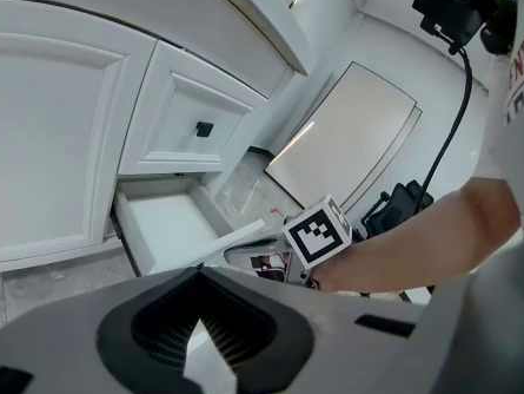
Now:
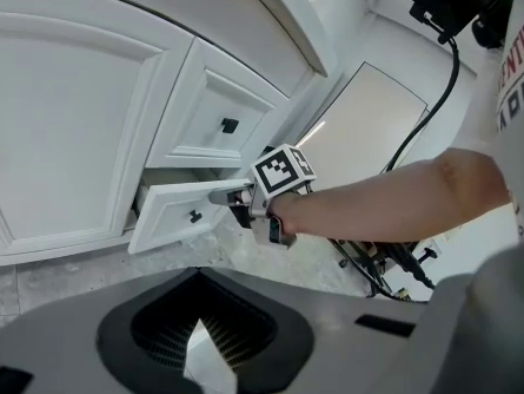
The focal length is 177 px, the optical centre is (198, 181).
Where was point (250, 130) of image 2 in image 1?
[228, 133]
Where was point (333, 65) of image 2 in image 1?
[313, 63]
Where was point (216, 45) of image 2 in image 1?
[182, 48]
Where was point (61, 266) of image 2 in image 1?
[46, 273]
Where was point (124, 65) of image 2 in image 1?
[85, 74]
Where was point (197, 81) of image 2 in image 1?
[163, 86]
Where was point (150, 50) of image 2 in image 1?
[111, 57]
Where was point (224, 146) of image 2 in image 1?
[201, 150]
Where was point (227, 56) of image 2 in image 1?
[194, 58]
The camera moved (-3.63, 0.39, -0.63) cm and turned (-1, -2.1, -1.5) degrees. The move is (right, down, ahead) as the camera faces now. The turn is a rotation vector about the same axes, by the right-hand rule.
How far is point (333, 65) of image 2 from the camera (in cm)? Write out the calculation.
Same point in image 1: (313, 63)
Lens distortion: too large to triangulate
Depth ≈ 32.0 cm
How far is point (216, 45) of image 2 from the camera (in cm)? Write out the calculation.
Same point in image 1: (182, 48)
Lens distortion: too large to triangulate
Depth ≈ 22.0 cm
